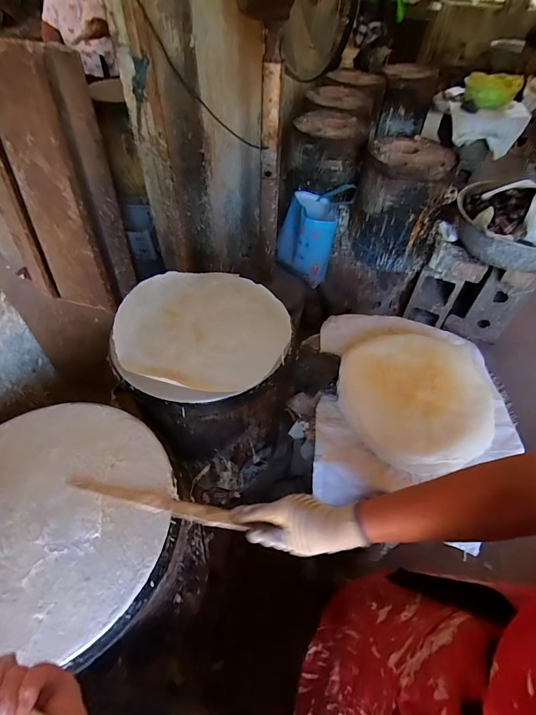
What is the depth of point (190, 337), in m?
0.760
